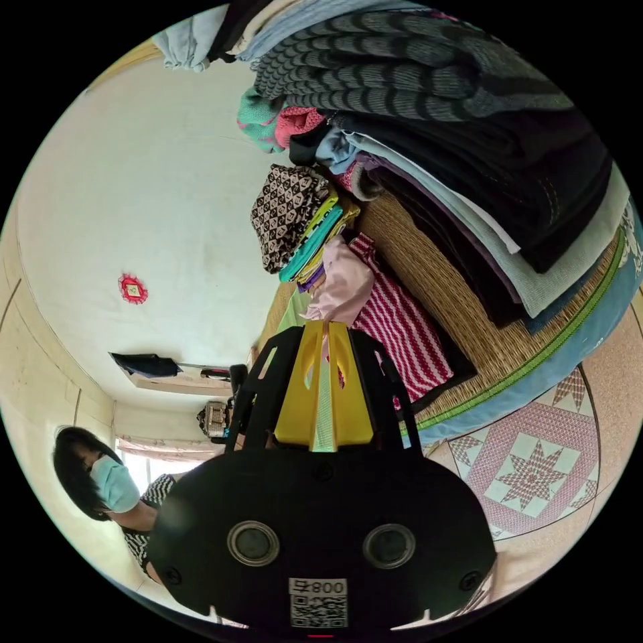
Depth reading at point (192,394)? Tell me briefly. 2140 mm.
Depth reading at point (208,232)? Tell me briefly. 725 mm.
Depth reading at point (175,399)? Tell me briefly. 2166 mm.
Depth reading at point (179,313)? Tell me briefly. 1070 mm.
Depth reading at point (426,323)? Tell me briefly. 239 mm.
Depth reading at point (172,389)? Tell me briefly. 1977 mm.
Depth reading at point (433,377)? Tell me briefly. 217 mm from the camera.
